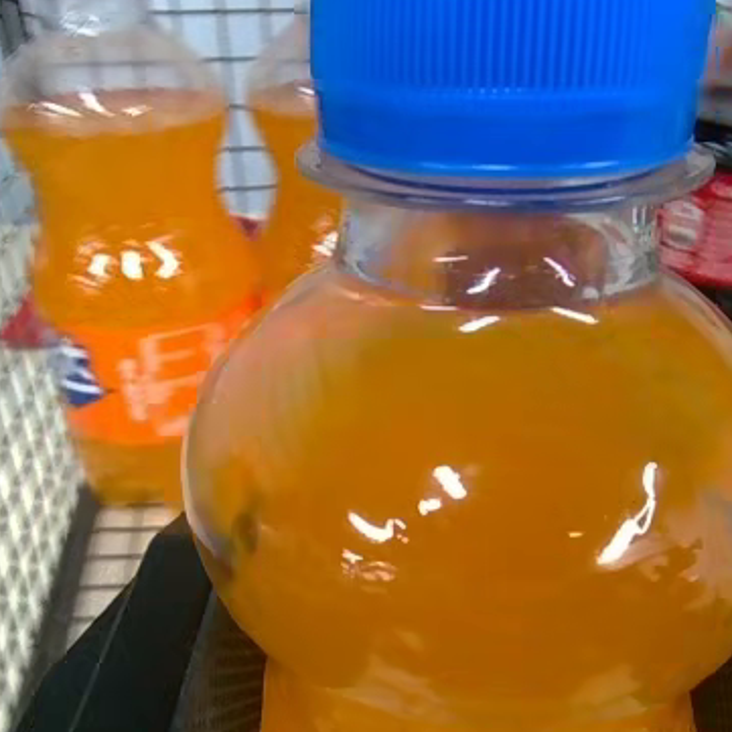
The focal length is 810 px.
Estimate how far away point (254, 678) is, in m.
0.078
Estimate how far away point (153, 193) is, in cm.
20.9
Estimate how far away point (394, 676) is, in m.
0.064
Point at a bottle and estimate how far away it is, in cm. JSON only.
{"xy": [465, 518], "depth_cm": 6.1}
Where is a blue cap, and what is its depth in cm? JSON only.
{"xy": [465, 61], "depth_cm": 5.4}
